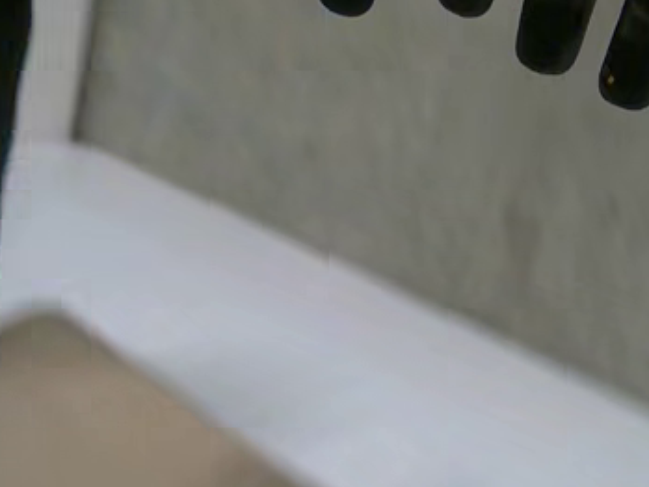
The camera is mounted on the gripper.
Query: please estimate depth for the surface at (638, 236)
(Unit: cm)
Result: 60.5
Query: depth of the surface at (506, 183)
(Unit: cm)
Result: 66.7
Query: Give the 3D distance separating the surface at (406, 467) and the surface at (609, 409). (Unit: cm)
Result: 23.4
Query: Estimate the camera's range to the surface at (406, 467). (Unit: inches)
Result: 18.2
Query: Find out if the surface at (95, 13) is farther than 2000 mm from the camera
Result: nope
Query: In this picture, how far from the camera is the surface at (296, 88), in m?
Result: 0.791
